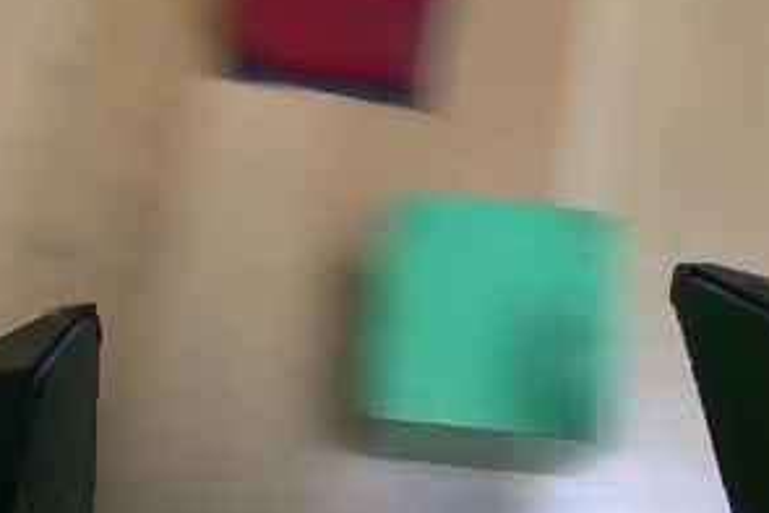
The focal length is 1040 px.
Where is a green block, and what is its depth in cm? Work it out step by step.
Location: (486, 313)
Edges: (480, 435), (494, 199)
Size in pixels = sqrt((494 - 480)**2 + (435 - 199)**2) = 236 px
Real size ~ 4.0 cm
Depth = focal length * real size / size in pixels = 1040 * 4.0 / 236 = 17.6 cm
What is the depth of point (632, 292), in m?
0.20
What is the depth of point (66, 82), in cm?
22.5
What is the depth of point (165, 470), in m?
0.20
